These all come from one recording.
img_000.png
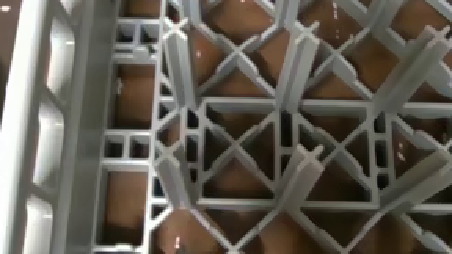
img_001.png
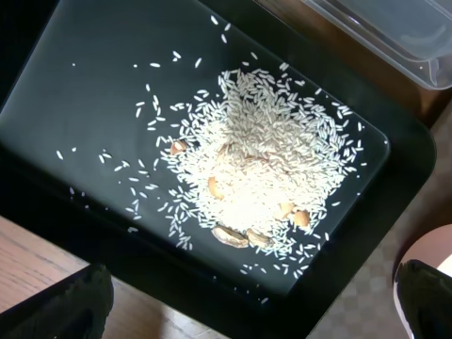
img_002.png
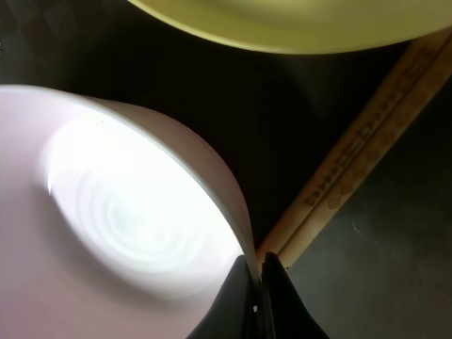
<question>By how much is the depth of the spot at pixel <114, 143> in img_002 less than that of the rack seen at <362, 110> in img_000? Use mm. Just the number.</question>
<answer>150</answer>
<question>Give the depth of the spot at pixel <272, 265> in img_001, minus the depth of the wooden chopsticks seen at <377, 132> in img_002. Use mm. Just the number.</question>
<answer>138</answer>
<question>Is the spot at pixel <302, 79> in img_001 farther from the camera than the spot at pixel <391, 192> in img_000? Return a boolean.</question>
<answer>false</answer>
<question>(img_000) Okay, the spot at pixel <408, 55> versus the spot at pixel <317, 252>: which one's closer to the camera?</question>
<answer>spot at pixel <408, 55></answer>
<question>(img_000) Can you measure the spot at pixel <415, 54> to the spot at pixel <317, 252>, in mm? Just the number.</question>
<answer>112</answer>
